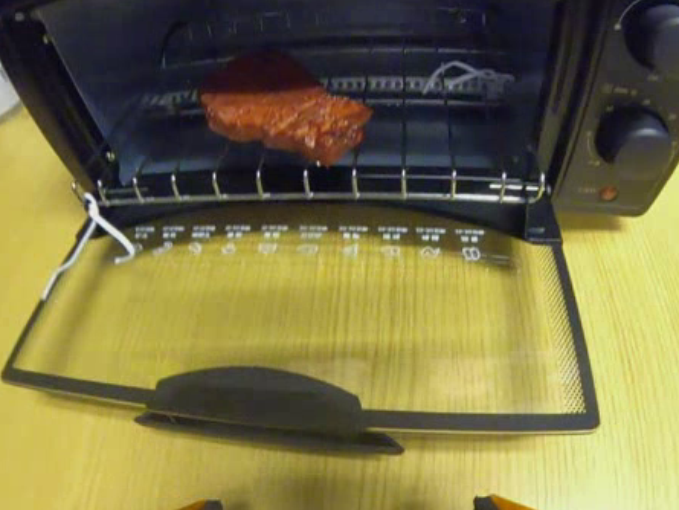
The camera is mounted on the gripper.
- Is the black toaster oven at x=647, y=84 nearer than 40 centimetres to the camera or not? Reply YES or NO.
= YES
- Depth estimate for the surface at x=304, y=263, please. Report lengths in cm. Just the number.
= 26.7
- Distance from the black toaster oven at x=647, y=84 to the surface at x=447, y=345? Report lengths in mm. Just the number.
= 165
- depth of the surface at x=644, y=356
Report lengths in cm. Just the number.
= 20.8
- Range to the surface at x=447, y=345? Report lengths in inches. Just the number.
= 8.9
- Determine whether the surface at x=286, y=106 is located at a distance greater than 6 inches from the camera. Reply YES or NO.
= YES
